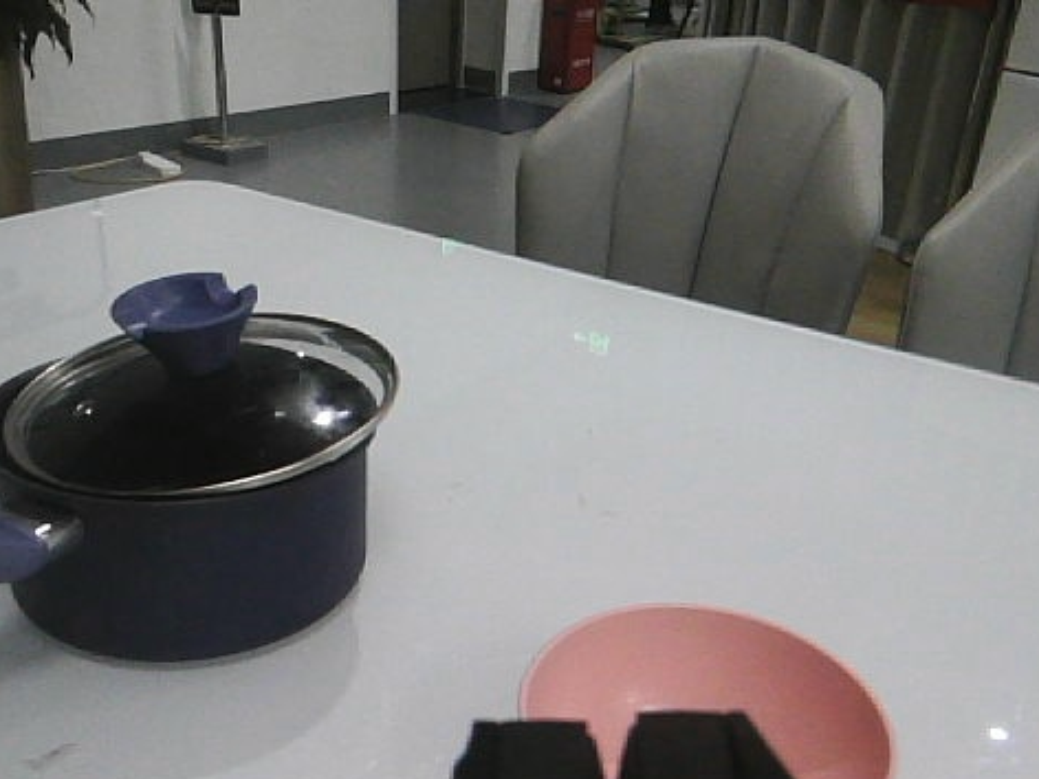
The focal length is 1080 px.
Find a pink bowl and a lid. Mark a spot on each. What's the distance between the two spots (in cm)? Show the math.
Pink bowl: pixel (643, 659), depth ~ 44.5 cm
Lid: pixel (219, 397), depth ~ 48.1 cm
Offset across the image ~ 21.7 cm
Depth offset = 48.1 - 44.5 = 3.6 cm
Straight-line distance = sqrt(offset across the image**2 + depth offset**2) = sqrt(21.7**2 + 3.6**2) = 22.0 cm
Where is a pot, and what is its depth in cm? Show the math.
Position in the image: (192, 463)
Opposite edges: (84, 647), (225, 289)
Span in the image = sqrt((225 - 84)**2 + (647 - 289)**2) = 385 px
Actual span ~ 16.7 cm
Depth = focal length * actual span / span in the image = 1080 * 16.7 / 385 = 46.8 cm
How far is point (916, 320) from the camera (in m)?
1.229
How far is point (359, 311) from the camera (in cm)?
87.5
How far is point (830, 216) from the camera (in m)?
1.294
